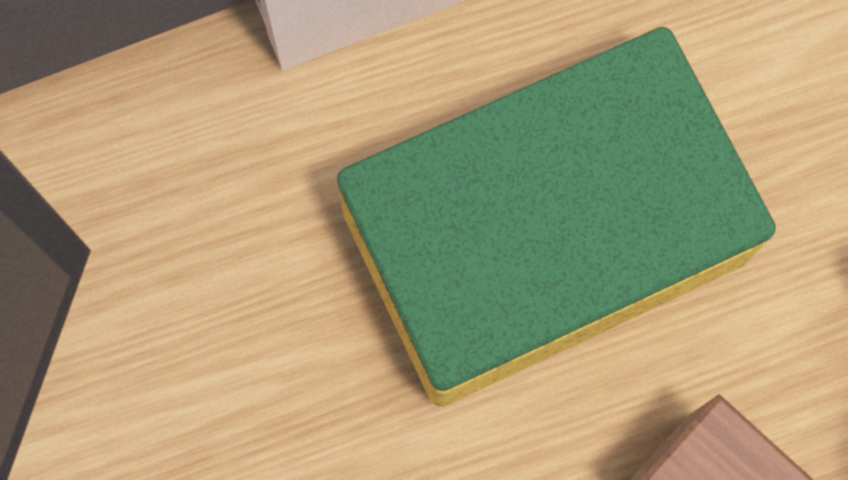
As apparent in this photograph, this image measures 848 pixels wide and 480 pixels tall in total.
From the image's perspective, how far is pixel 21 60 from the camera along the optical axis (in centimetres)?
43.9

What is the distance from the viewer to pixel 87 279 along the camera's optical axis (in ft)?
1.499

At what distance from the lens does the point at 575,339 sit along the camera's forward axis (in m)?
0.437

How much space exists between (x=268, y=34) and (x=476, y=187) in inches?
3.57

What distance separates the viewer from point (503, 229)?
419 mm

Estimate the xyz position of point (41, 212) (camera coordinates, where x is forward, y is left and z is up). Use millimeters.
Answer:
(317, 78, 6)

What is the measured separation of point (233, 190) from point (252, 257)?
2.2 centimetres

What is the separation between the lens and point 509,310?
41.4cm

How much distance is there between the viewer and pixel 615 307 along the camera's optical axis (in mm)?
415

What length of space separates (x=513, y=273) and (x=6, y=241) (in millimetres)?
158

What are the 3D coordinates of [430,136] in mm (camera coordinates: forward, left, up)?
(425, -2, 29)

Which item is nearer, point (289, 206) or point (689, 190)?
point (689, 190)

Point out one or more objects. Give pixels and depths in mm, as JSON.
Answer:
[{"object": "sponge", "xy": [552, 214], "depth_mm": 420}]

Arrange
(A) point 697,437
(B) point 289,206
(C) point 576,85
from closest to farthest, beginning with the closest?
1. (A) point 697,437
2. (C) point 576,85
3. (B) point 289,206

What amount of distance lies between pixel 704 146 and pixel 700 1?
7.2cm

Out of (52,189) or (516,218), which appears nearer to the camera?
(516,218)

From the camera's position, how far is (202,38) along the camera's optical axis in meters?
0.475

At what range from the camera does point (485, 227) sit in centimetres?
41.9
